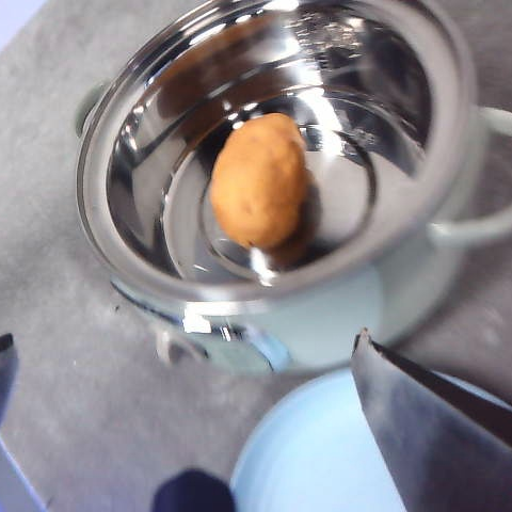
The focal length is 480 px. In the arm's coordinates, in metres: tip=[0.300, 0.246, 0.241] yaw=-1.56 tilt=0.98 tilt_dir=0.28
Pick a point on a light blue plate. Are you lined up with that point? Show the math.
Light blue plate: pixel (312, 458)
Where the gripper would land if lowered straight down: (312, 468)
Gap right in the image ≈ 0.000 m
Gap up in the image ≈ 0.006 m
Image right, in the arm's axes = (cos(yaw), sin(yaw)) = (cos(-1.56), sin(-1.56)) = (0.011, -1.000)
Image up, in the arm's axes = (-sin(yaw), cos(yaw)) = (1.000, 0.011)
Move = gap right × image right + gap up × image up = 0.000 × (0.011, -1.000) + 0.006 × (1.000, 0.011) = (0.006, 0.000) m
Target = tip + move = (0.300, 0.246) + (0.006, 0.000) = (0.306, 0.246) m
Distance to move = √(0.006² + 0.000²) = 0.006 m
Lined up (within 0.02 m)? 0.006 < 0.02, so yes
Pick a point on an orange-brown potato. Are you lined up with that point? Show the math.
Orange-brown potato: pixel (259, 180)
Where the gripper would land if lowered straight down: (312, 468)
Gap right in the image ≈ 0.004 m
Gap up in the image ≈ 0.153 m
Image right, in the arm's axes = (cos(yaw), sin(yaw)) = (cos(-1.56), sin(-1.56)) = (0.011, -1.000)
Image up, in the arm's axes = (-sin(yaw), cos(yaw)) = (1.000, 0.011)
Move = gap right × image right + gap up × image up = 0.004 × (0.011, -1.000) + 0.153 × (1.000, 0.011) = (0.153, -0.002) m
Target = tip + move = (0.300, 0.246) + (0.153, -0.002) = (0.453, 0.244) m
Distance to move = √(0.153² + (-0.002)²) = 0.153 m
Lined up (within 0.02 m)? 0.153 ≥ 0.02, so no
